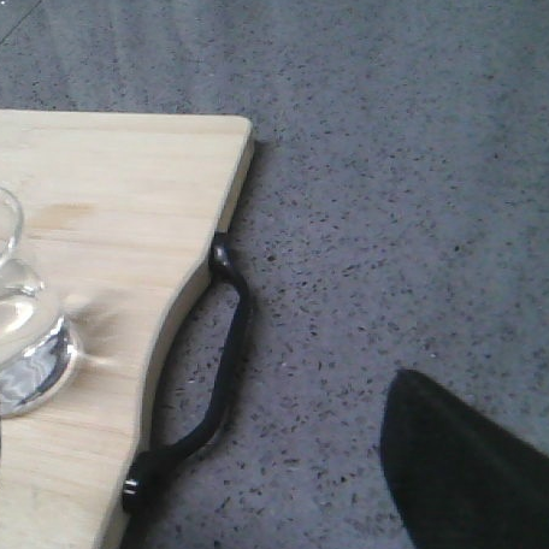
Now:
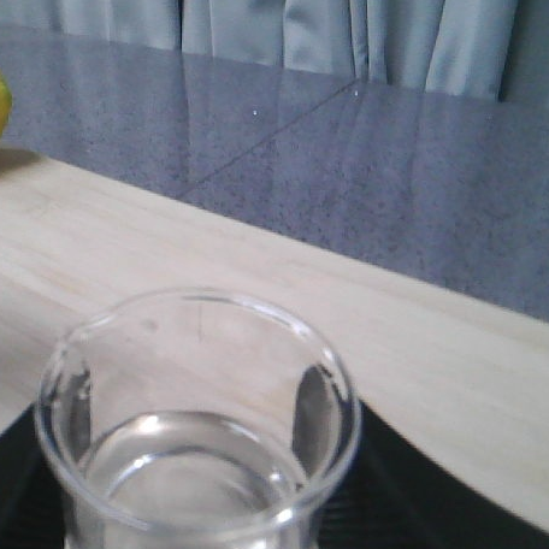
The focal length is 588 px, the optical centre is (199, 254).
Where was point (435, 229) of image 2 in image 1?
[158, 67]
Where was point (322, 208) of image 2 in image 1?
[68, 77]
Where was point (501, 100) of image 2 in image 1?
out of view
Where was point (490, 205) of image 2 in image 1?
[202, 34]
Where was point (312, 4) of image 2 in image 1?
out of view
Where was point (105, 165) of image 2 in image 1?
out of view
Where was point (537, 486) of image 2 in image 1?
[191, 220]
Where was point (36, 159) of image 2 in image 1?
out of view
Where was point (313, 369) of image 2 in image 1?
moved
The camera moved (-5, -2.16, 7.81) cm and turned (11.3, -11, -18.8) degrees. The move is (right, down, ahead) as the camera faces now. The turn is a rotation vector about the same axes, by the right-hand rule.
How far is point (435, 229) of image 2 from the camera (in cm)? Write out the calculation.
Match in image 1: (158, 67)
Lens distortion: small
Corrected for the turn = (158, 67) rotated by (-11.3, 11, 18.8) degrees = (311, 200)
Parallax in x = 311 - 435 = -124 px
Pixels from centre = 311 - 199 = 112 px
Depth = (focal length * move right - pixels from centre * move ahead) / parallax = (588 * (-5) - 112 * 7.81) / (-124) = (-2940 - 874.72) / (-124) = -3814.72 / (-124) = 30.8 cm
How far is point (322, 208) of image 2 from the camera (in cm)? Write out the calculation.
Match in image 1: (68, 77)
Lens distortion: small
Corrected for the turn = (68, 77) rotated by (-11.3, 11, 18.8) degrees = (226, 185)
Parallax in x = 226 - 322 = -96 px
Pixels from centre = 226 - 199 = 27 px
Depth = (focal length * move right - pixels from centre * move ahead) / parallax = (588 * (-5) - 27 * 7.81) / (-96) = (-2940 - 210.87) / (-96) = -3150.87 / (-96) = 32.8 cm
